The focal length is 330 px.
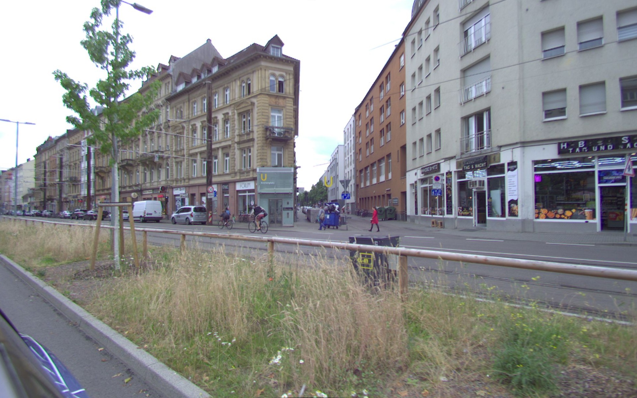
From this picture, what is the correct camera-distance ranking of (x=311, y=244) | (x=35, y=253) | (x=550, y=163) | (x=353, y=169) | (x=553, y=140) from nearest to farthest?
(x=35, y=253) → (x=311, y=244) → (x=553, y=140) → (x=550, y=163) → (x=353, y=169)

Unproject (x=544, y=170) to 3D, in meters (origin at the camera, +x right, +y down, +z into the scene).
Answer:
(11.48, -1.32, 16.48)

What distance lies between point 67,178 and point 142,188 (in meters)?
43.2

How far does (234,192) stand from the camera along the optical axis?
3372 centimetres

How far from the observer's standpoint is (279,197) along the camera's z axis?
2561 cm

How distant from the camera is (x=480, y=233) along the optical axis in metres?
17.9

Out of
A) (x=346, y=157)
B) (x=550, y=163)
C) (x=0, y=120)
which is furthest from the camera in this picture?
(x=346, y=157)

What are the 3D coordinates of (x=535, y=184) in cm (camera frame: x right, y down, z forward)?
(1122, -64, 1675)

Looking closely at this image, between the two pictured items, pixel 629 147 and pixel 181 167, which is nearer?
pixel 629 147

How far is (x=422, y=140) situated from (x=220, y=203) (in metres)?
21.3

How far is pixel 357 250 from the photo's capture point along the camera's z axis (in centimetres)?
1106

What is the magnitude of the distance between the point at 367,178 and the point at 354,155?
360 inches

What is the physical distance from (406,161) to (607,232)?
17117mm

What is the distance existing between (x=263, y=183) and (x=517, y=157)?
16624 millimetres

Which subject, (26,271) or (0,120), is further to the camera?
(0,120)

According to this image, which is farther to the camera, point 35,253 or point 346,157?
point 346,157

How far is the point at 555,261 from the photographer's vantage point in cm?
867

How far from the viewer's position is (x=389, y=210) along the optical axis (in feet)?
112

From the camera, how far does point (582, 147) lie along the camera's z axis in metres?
15.2

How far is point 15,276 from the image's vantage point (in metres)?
7.24

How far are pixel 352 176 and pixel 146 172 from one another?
111 feet

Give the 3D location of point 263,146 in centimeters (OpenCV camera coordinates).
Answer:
(-467, -475, 3114)

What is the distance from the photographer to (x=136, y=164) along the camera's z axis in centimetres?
5065
